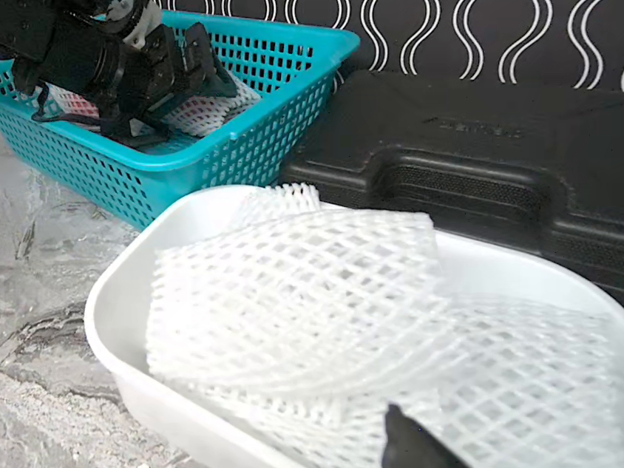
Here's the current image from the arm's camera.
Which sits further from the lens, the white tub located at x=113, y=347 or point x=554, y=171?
point x=554, y=171
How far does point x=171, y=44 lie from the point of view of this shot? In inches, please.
17.0 in
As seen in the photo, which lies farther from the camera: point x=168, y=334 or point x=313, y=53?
point x=313, y=53
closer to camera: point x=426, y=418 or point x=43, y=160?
point x=426, y=418
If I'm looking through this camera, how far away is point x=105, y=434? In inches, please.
11.0 in
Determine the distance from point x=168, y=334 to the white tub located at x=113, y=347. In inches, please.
1.5 in
